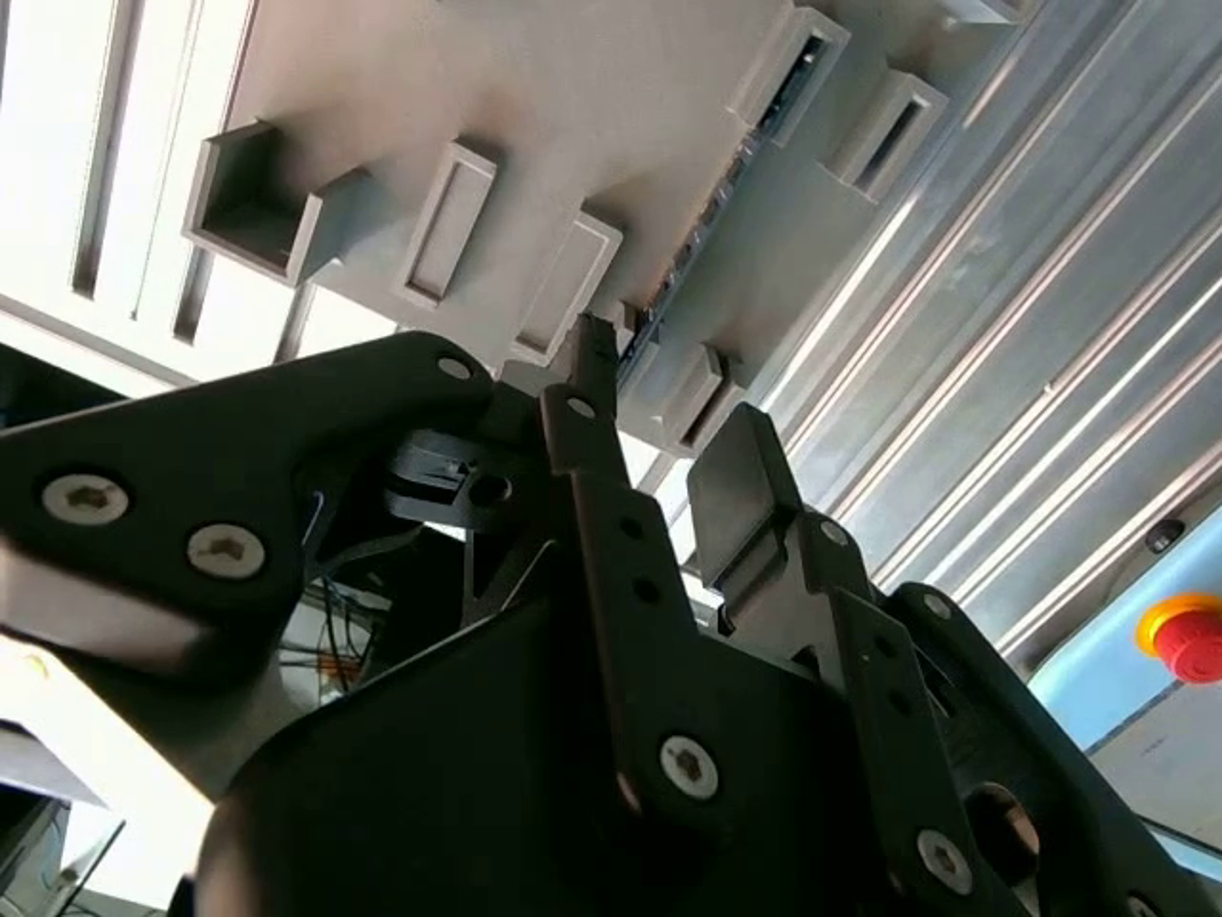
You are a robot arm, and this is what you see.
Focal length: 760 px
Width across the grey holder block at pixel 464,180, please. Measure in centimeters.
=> Close to 2 cm.
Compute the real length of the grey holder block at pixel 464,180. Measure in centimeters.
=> I make the grey holder block at pixel 464,180 about 6 cm.
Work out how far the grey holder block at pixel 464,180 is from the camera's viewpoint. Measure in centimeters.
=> About 25 cm.
